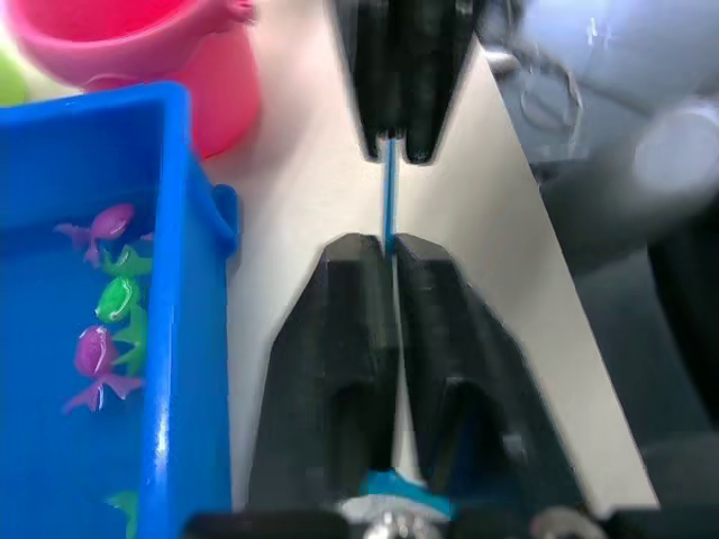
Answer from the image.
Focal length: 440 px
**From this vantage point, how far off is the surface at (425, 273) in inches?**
The depth is 2.8 in.

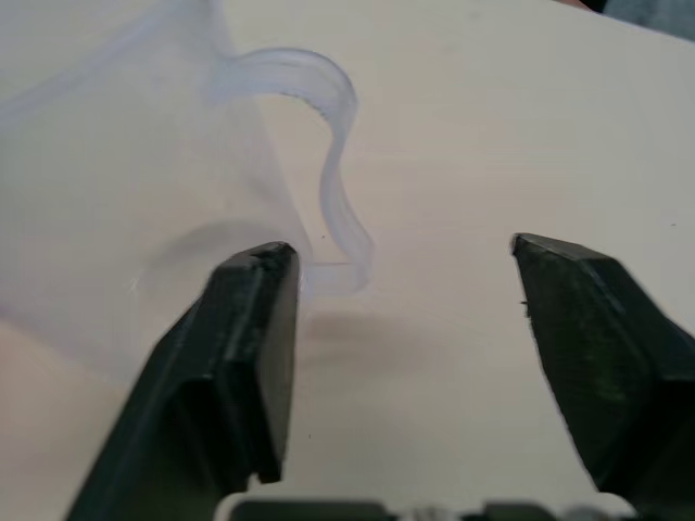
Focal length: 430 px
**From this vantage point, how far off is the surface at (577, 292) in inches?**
The depth is 2.8 in.

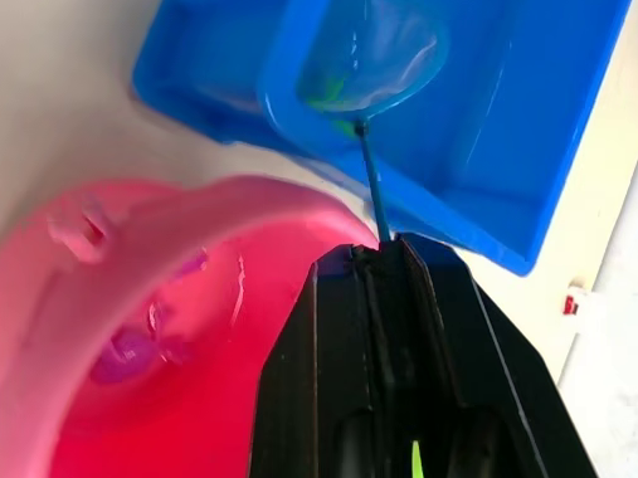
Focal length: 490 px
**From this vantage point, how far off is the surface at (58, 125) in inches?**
The depth is 6.5 in.

